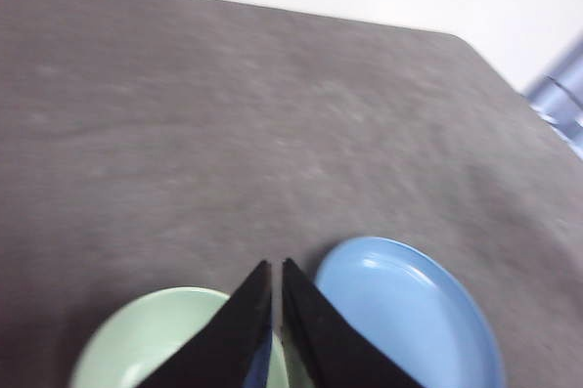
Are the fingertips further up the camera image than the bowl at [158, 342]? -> Yes.
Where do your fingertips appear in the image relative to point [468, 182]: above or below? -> Below.
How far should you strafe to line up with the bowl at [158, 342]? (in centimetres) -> Left: 9 cm.
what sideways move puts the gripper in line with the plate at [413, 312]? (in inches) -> Right: 5 in.
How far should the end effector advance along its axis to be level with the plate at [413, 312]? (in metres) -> 0.27 m.
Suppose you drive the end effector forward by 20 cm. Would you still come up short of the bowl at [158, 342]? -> No.
